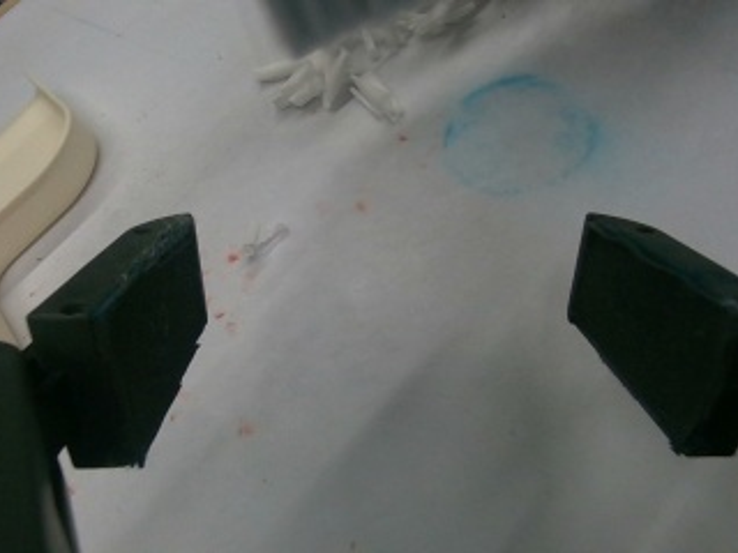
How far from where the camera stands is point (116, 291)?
7.3 cm

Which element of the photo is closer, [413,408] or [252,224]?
[413,408]

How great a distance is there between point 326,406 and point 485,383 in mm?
41

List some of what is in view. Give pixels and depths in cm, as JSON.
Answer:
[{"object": "bristles", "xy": [347, 74], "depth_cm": 19.4}]

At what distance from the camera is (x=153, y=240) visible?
0.090m

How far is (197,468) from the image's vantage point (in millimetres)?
134

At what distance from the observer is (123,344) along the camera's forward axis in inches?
2.88

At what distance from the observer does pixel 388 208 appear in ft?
0.514

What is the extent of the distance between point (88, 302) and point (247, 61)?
0.599 feet

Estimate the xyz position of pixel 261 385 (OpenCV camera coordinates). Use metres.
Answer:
(-0.030, 0.031, 0.140)

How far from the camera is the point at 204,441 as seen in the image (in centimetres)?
13.7

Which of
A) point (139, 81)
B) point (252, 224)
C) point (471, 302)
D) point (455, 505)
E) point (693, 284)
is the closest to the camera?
point (693, 284)

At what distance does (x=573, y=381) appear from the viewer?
0.116 metres

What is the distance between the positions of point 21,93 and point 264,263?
22.6 cm

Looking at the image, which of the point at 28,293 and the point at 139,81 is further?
the point at 139,81

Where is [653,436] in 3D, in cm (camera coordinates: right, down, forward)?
(6.0, 3.4, 10.5)

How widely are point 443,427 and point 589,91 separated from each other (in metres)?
0.111

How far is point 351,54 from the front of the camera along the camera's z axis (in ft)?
0.654
